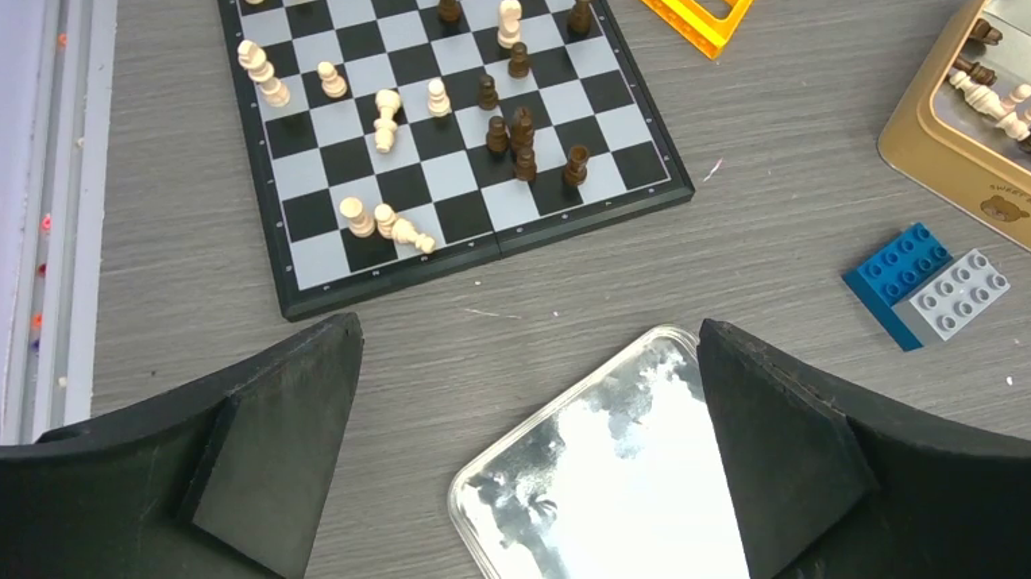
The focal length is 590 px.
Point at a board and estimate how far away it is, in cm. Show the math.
Location: (360, 24)
Opposite edges: (247, 150), (635, 66)
Apparent size = √((635 − 247)² + (150 − 66)²) = 397 px
True size ≈ 28.4 cm
Distance = focal length × true size / apparent size = 590 × 28.4 / 397 = 42.2 cm
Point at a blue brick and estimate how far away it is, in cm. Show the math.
Location: (910, 261)
Opposite edges: (876, 316), (949, 254)
Apparent size = √((949 − 876)² + (316 − 254)²) = 96 px
True size ≈ 6.6 cm
Distance = focal length × true size / apparent size = 590 × 6.6 / 96 = 40.6 cm
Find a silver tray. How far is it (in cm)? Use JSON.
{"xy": [591, 498], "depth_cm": 34.8}
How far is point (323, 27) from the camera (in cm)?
43.3
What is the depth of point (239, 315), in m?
0.376
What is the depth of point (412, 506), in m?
0.342
